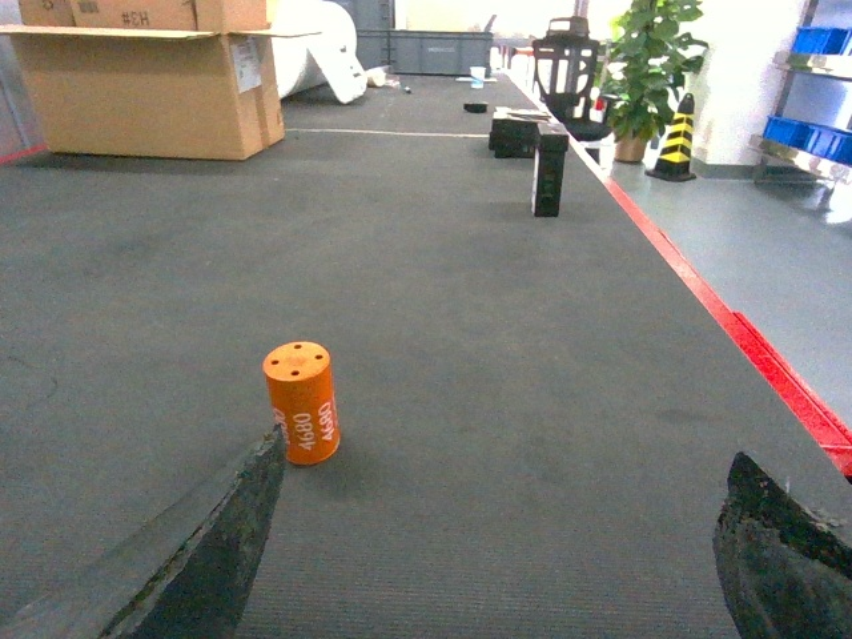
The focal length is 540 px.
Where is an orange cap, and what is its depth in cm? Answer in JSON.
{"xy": [297, 369], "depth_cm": 35.7}
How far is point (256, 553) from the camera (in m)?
0.092
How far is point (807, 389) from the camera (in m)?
0.489
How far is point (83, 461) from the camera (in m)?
0.390
